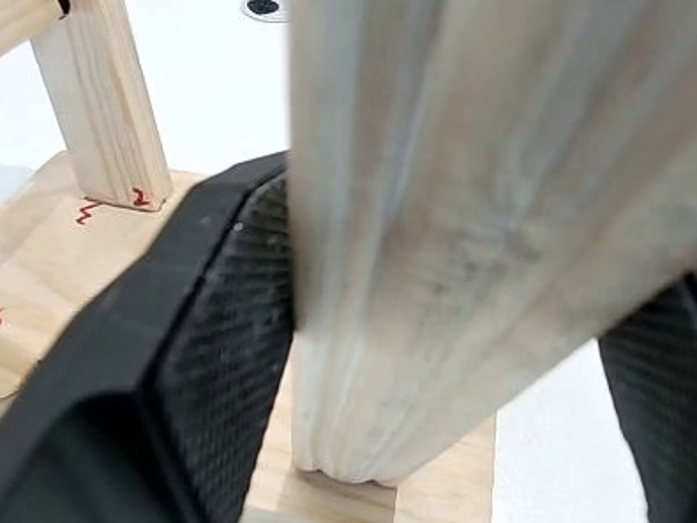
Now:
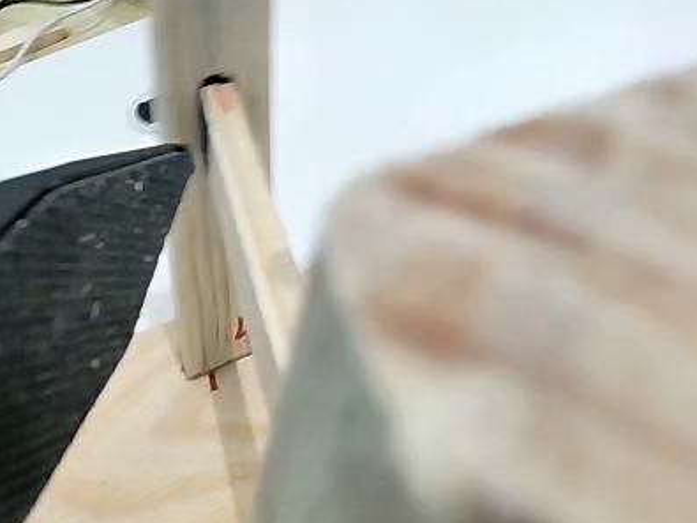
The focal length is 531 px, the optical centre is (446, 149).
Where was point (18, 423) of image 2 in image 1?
on the gripper
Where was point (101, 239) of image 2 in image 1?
on the gripper
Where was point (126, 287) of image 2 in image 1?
on the gripper
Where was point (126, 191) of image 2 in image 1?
on the gripper
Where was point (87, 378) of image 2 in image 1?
on the gripper
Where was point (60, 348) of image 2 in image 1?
on the gripper
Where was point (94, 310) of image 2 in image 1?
on the gripper
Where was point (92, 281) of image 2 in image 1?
on the gripper
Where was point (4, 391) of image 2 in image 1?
on the gripper
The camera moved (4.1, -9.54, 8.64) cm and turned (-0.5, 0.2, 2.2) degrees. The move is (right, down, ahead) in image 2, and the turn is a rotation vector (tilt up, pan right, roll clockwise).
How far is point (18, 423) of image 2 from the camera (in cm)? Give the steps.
Match in image 1: it moves with the camera, so can't triangulate
Estimated depth: about 5.3 cm
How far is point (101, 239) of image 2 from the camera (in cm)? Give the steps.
Match in image 1: it moves with the camera, so can't triangulate
Estimated depth: about 6.8 cm
